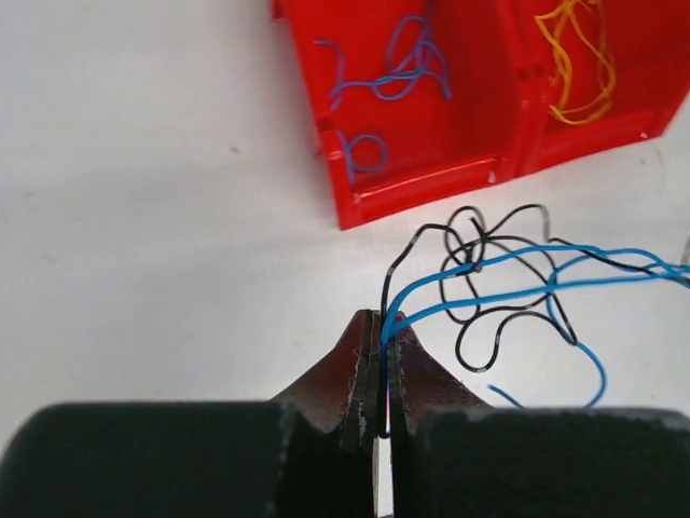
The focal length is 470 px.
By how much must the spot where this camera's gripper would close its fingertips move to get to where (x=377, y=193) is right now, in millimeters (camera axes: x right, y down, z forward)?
(8, -60, 132)

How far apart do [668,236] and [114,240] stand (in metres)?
0.41

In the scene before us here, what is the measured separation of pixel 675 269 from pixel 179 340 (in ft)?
1.26

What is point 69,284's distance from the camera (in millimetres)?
309

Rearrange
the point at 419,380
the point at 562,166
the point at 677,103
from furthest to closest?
the point at 562,166 → the point at 677,103 → the point at 419,380

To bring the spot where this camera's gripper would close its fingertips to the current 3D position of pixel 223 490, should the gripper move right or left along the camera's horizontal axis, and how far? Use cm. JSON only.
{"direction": "left", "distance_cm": 1.9}

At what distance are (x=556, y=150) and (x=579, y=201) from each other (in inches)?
2.59

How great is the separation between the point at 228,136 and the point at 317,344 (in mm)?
152

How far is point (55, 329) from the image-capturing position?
310 mm

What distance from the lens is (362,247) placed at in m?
0.33

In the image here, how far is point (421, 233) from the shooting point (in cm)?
33.0

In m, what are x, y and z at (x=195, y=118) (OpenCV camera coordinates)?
(-0.096, -0.091, 0.310)

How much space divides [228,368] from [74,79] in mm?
206

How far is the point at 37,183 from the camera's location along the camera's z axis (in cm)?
30.4

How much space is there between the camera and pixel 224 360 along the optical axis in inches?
12.66

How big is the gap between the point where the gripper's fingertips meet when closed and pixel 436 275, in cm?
18.5

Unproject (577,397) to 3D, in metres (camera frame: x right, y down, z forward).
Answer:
(0.184, 0.111, 0.351)

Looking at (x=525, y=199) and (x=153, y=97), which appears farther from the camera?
(x=525, y=199)

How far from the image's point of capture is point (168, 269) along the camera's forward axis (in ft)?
1.03

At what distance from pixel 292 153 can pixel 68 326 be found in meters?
0.18

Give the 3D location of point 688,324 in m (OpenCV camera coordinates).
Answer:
(0.285, 0.054, 0.358)

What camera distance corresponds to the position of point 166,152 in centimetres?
31.0

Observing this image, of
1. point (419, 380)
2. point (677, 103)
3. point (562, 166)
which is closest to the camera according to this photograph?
point (419, 380)

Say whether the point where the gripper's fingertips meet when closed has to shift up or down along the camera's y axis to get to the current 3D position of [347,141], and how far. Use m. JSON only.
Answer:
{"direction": "up", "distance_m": 0.100}

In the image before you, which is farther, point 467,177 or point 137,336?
point 137,336

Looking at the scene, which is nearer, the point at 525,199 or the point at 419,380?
the point at 419,380

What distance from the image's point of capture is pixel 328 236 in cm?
32.3
